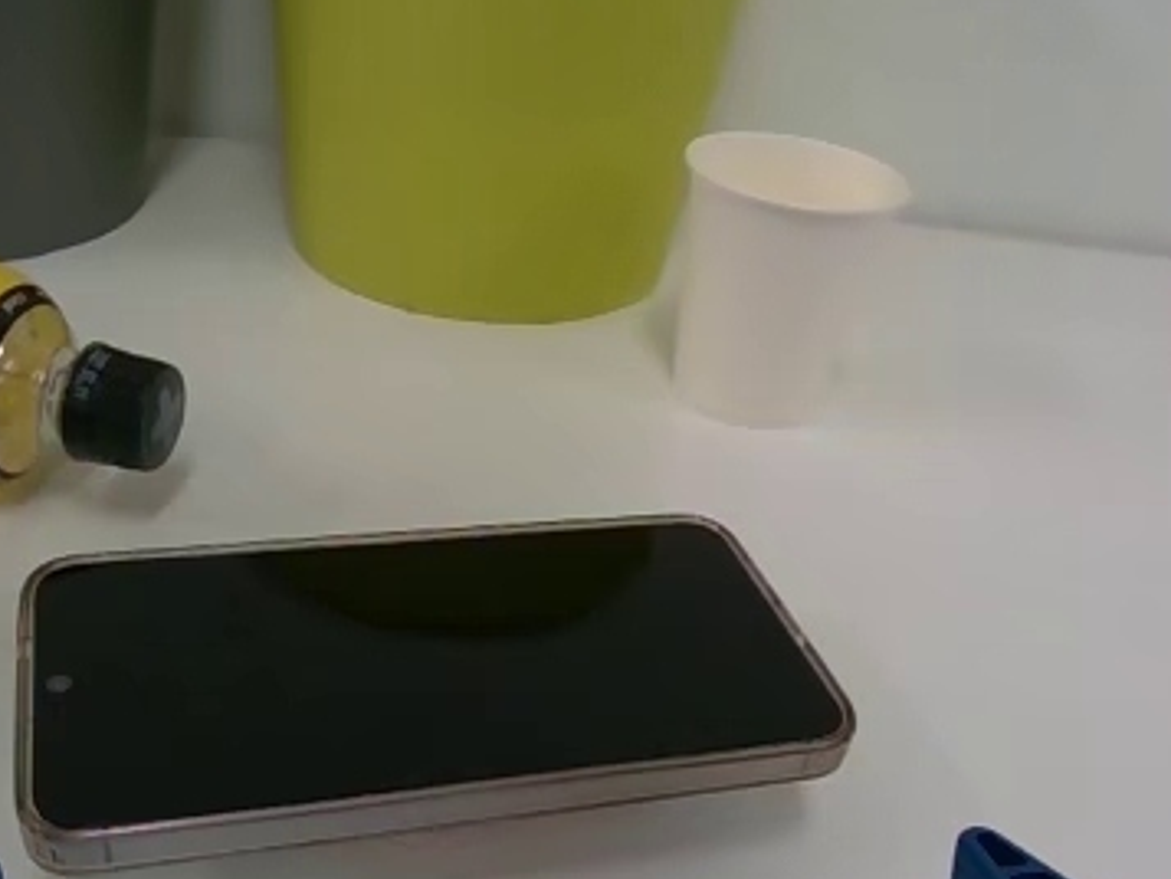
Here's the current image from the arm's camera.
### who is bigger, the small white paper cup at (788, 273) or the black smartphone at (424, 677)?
the black smartphone

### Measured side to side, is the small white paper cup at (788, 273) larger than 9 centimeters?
no

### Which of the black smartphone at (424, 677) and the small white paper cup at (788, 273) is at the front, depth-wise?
the black smartphone

